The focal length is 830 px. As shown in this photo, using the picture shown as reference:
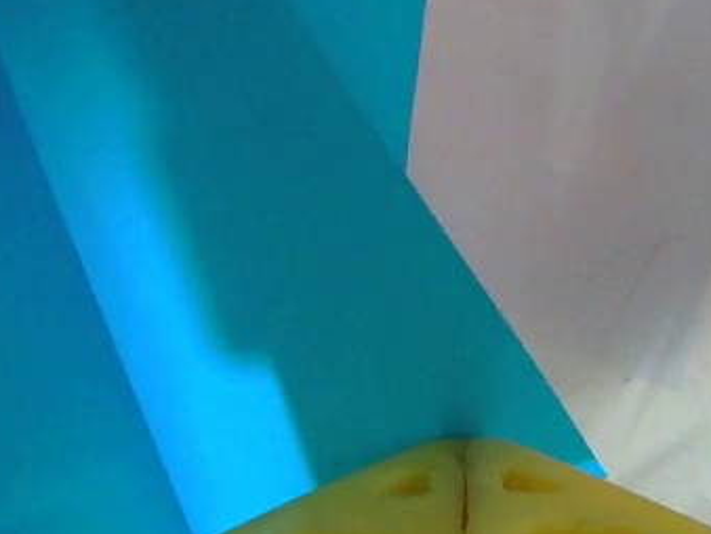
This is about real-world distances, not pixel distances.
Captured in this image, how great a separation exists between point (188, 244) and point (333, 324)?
0.60 inches

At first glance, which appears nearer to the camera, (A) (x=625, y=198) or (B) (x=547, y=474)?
(B) (x=547, y=474)

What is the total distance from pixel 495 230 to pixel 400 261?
0.272 ft

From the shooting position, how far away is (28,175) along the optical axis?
85 millimetres

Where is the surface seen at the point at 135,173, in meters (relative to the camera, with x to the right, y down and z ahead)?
(-0.019, -0.009, 0.076)

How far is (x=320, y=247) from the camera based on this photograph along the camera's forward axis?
7.8 centimetres

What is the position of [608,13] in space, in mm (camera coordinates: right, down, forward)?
(54, -54, 167)

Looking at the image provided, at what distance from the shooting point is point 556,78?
160mm

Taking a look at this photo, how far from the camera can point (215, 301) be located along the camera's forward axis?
0.08 meters

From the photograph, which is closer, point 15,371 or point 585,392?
point 15,371

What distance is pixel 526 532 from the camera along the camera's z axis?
72 millimetres

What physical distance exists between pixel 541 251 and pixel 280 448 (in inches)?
4.25

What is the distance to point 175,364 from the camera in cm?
8.5

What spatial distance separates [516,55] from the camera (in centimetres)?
14.6

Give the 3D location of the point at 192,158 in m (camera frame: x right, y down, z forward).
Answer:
(-0.014, -0.010, 0.075)

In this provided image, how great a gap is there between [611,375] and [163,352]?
174 millimetres

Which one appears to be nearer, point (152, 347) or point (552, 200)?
point (152, 347)

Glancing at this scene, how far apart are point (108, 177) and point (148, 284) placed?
1.1 centimetres

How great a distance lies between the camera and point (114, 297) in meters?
0.09

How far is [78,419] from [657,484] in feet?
0.84

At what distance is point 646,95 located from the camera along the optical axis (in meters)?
0.20

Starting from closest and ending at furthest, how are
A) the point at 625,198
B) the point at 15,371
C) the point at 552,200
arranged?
the point at 15,371 → the point at 552,200 → the point at 625,198

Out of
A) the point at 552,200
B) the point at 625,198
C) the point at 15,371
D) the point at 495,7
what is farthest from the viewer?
the point at 625,198
